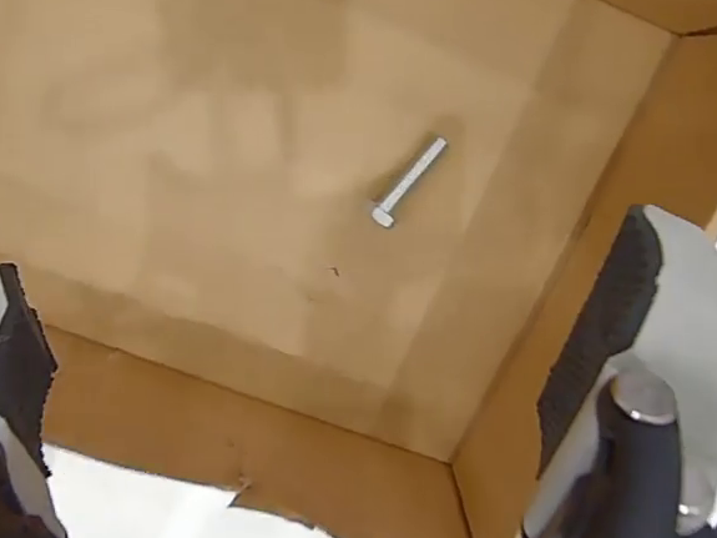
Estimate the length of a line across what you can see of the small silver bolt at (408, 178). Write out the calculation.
Real size: about 4.1 cm
Edges: (377, 224), (438, 136)
Size in the image = sqrt((438 - 377)^2 + (224 - 136)^2) = 107 px
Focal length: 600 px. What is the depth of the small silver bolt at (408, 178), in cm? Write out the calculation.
Depth = focal length * real size / size in the image = 600 * 4.1 / 107 = 23.0 cm
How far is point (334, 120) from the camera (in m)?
0.228
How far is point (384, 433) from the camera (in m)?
0.266
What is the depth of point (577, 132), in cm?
22.7
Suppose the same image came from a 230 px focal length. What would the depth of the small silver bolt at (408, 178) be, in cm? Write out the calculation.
Depth = focal length * real size / size in the image = 230 * 4.1 / 107 = 8.8 cm
